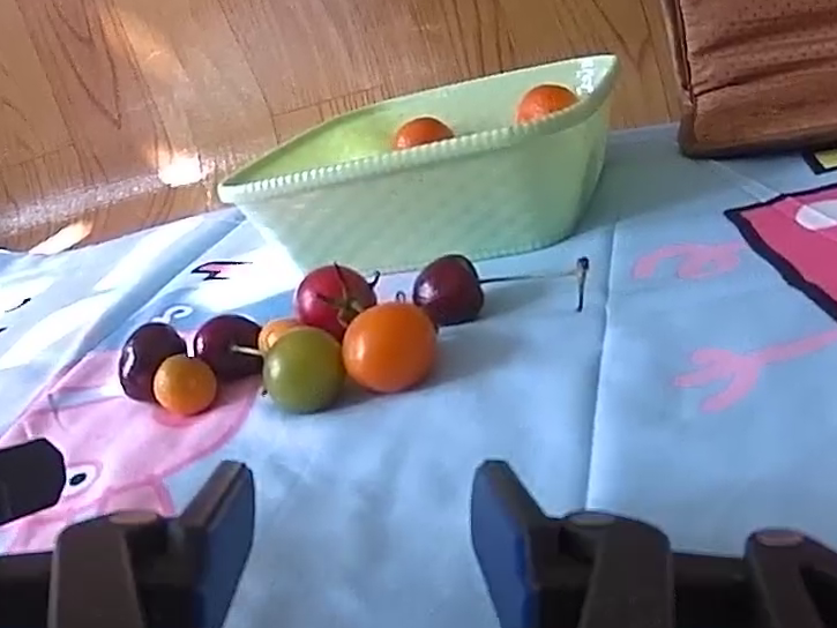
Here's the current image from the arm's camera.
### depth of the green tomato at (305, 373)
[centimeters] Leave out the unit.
27

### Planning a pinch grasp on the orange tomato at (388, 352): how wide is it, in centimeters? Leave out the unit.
3

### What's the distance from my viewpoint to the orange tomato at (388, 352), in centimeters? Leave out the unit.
26

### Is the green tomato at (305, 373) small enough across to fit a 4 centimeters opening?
Yes

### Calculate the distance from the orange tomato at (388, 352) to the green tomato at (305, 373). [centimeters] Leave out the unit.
3

